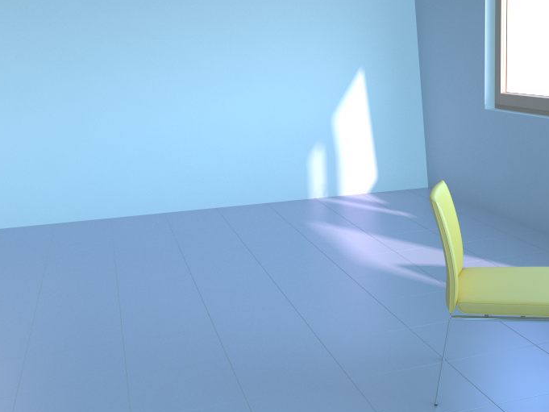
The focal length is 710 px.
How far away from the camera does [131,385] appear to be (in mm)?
2695

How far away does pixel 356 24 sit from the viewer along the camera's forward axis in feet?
18.3

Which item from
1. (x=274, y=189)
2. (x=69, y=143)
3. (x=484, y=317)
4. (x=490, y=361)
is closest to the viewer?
(x=484, y=317)

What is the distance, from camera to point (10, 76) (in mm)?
5070

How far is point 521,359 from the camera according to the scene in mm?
2659

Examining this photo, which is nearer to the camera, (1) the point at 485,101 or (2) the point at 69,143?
(1) the point at 485,101

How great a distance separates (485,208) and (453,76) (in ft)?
3.34

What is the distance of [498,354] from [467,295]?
0.54m

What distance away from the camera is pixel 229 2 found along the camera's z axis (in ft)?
17.5

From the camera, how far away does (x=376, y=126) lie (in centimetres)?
568

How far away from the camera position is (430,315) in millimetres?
3146

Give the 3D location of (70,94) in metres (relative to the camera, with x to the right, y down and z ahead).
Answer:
(-1.44, -0.79, 5.16)

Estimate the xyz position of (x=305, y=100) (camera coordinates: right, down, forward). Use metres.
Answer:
(0.24, -0.82, 5.53)

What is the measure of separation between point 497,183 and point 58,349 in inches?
119

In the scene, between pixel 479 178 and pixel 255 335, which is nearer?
pixel 255 335

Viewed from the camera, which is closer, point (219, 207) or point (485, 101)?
point (485, 101)

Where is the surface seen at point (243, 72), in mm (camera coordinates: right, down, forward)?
(-235, -1005, 5406)

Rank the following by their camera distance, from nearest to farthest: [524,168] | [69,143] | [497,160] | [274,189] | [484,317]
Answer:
[484,317]
[524,168]
[497,160]
[69,143]
[274,189]

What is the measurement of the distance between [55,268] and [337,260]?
162cm

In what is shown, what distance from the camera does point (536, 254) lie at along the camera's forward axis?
3.90 meters

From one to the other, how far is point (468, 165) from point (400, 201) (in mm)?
586

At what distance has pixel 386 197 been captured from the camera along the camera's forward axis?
18.1 feet

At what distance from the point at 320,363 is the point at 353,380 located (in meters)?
0.19
